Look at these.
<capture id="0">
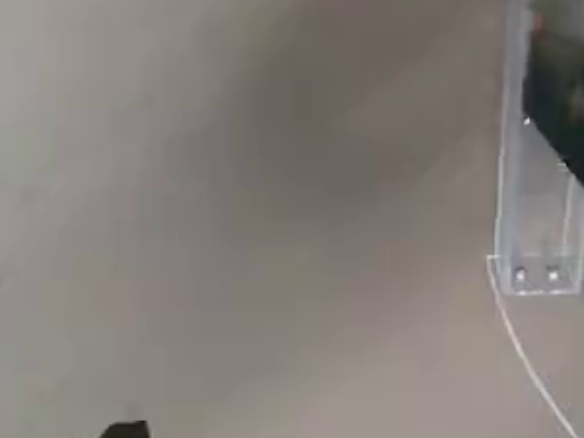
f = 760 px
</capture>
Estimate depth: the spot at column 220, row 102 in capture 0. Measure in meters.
0.397 m
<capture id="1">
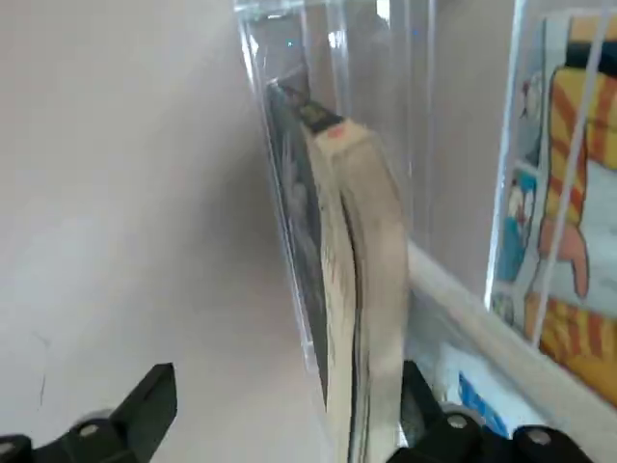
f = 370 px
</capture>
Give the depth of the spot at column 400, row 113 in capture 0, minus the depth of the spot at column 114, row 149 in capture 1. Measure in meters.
0.097 m
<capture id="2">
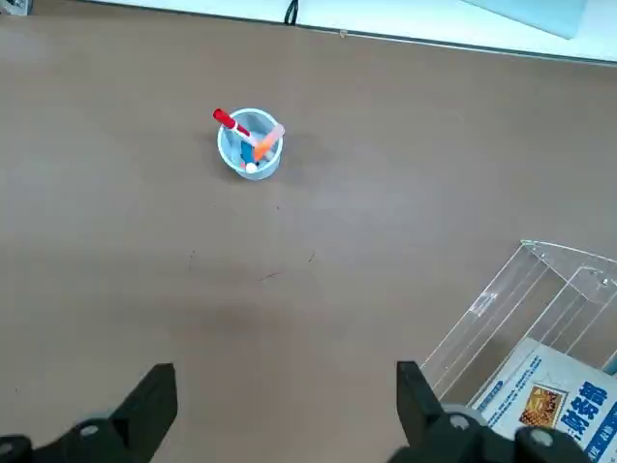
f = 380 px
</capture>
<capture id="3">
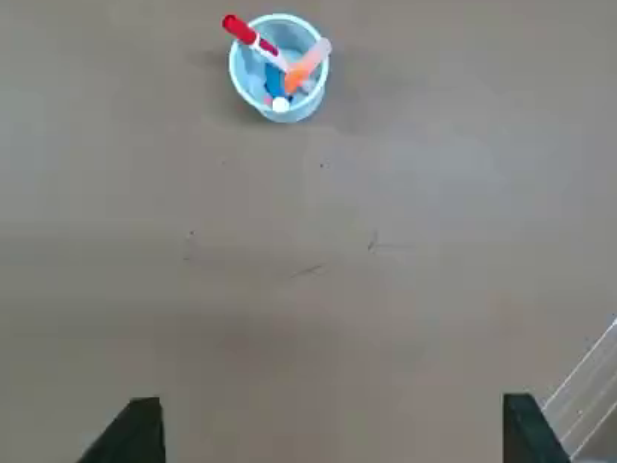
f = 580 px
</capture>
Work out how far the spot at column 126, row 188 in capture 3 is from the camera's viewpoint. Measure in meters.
0.638 m
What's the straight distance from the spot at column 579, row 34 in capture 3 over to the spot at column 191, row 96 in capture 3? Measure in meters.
0.430 m
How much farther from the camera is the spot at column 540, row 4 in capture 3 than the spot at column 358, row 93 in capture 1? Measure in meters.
0.316 m
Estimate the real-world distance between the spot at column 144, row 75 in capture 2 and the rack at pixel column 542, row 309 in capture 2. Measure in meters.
0.776 m
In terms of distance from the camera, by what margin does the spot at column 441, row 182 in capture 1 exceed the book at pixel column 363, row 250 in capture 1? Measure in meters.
0.216 m
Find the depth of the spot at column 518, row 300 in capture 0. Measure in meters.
0.446 m
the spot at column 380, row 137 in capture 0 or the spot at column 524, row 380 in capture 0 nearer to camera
the spot at column 380, row 137 in capture 0
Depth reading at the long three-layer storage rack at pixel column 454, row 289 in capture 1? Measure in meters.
0.172 m
